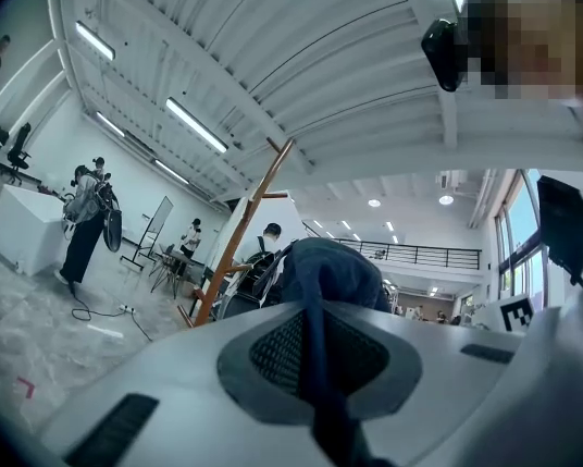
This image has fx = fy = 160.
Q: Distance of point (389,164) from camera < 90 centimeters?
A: No
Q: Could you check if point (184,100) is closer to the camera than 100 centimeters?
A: No
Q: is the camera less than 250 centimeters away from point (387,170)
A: Yes
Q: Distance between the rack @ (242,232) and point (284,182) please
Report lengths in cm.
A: 271 centimeters
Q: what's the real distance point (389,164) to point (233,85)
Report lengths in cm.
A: 223 centimeters
